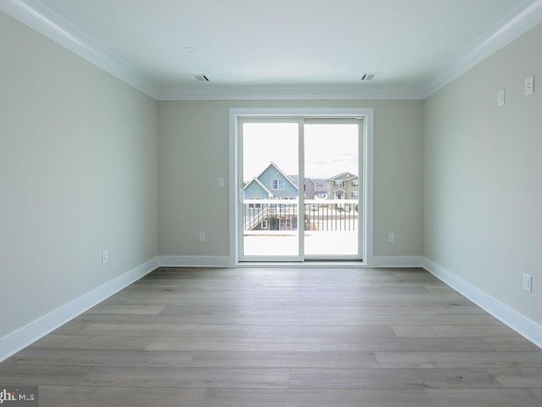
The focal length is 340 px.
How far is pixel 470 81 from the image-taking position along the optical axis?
130 inches

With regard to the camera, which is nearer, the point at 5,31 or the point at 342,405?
the point at 342,405

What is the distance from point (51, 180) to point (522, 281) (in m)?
3.71

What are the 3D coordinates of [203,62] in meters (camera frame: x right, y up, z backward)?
(-0.71, 1.48, -3.56)

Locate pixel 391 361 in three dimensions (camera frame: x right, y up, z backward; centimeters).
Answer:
(77, -101, -214)

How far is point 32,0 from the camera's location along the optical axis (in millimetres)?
2361

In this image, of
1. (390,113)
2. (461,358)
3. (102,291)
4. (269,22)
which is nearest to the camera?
(461,358)

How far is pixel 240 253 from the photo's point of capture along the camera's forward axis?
4817mm

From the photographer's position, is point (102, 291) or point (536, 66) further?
point (102, 291)

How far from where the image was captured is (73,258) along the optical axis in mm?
2928

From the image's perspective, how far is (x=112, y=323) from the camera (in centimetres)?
279

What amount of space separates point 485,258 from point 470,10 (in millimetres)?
2084

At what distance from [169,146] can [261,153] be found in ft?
4.15

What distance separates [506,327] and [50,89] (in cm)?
403

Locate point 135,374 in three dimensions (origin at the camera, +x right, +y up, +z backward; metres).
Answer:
(-0.81, -1.02, -2.04)

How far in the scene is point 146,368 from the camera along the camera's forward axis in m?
2.10

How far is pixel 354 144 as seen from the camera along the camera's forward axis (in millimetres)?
4725

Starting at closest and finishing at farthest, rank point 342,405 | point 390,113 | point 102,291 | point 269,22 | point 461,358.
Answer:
1. point 342,405
2. point 461,358
3. point 269,22
4. point 102,291
5. point 390,113

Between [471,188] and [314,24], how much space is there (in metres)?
2.15

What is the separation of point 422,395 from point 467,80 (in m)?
2.98

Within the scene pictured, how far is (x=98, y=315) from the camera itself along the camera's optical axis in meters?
2.97

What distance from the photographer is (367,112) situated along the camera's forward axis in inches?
177

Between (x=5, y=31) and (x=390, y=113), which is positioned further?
(x=390, y=113)
